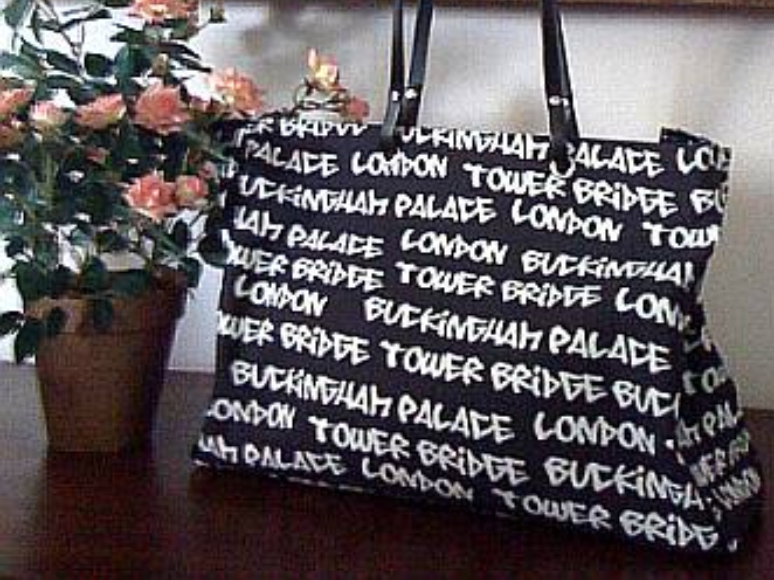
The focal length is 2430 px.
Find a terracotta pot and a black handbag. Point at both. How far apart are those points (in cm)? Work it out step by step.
Terracotta pot: pixel (108, 370), depth ≈ 170.5 cm
Black handbag: pixel (480, 309), depth ≈ 158.6 cm
Offset across the image ≈ 26.6 cm
Depth offset = 170.5 - 158.6 = 11.9 cm
Straight-line distance = sqrt(offset across the image^2 + depth offset^2) = sqrt(26.6^2 + 11.9^2) = 29.1 cm
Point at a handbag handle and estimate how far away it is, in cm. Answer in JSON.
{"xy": [424, 22], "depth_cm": 171.4}
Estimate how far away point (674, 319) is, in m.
1.547
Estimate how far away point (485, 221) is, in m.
1.604
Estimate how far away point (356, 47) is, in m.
1.939
